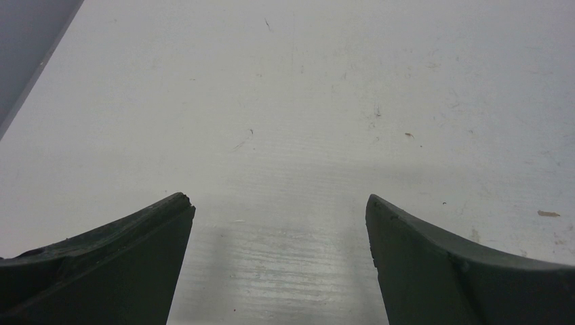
Along the camera's viewing axis, the spot at pixel (354, 231) is 7.2 inches out.
The spot at pixel (279, 149) is at a depth of 8.3 inches.
The range from the camera to the spot at pixel (488, 233) is 7.1 inches.
The depth of the spot at pixel (218, 156) is 8.3 inches.
